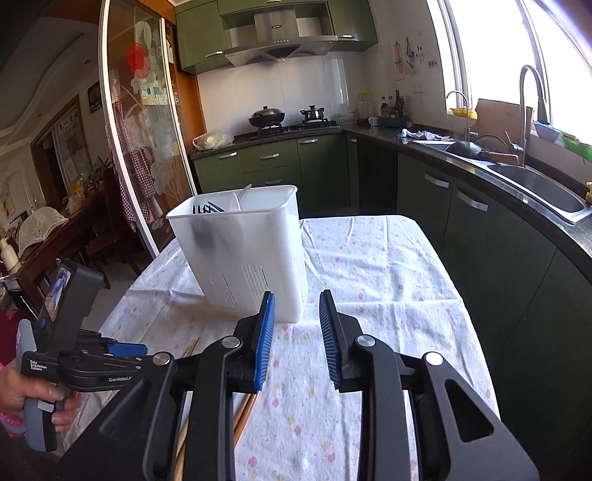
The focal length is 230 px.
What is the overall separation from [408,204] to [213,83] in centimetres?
214.9

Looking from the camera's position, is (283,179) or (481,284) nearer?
(481,284)

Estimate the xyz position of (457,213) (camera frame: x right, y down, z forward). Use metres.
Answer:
(0.500, -0.096, 0.566)

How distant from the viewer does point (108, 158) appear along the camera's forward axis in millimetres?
1906

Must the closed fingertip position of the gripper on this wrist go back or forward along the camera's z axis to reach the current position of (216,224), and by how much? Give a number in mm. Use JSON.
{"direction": "forward", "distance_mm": 80}

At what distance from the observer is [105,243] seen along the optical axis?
1.415 m

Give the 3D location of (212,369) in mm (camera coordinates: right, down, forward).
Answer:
(-28, 42, 65)

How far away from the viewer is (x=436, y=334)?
21.8 cm

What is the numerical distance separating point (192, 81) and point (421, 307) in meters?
2.526

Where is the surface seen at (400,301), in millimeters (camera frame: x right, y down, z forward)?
(138, 75, 268)

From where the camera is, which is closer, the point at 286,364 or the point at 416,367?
the point at 416,367

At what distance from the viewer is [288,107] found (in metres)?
1.976

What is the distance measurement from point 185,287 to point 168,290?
3.4cm

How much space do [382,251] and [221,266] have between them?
266 mm

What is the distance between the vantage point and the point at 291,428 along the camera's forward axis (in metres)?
0.163

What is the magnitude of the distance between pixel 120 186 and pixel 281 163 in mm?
1236

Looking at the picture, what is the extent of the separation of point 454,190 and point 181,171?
1.730 m

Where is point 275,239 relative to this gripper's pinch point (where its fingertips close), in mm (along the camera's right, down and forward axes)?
(-18, -41, 76)

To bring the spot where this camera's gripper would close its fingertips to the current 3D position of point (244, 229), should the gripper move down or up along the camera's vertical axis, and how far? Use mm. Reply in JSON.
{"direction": "up", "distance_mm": 50}

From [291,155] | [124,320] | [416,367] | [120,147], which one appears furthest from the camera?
[291,155]

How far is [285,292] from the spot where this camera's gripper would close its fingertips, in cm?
11.6

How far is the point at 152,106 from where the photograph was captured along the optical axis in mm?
1097

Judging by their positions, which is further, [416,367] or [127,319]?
[127,319]

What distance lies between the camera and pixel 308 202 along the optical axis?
1976mm

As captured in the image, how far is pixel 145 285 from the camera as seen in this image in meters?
0.387

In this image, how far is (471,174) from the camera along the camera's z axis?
457 millimetres

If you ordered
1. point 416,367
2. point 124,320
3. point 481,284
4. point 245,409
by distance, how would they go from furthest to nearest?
1. point 481,284
2. point 124,320
3. point 245,409
4. point 416,367
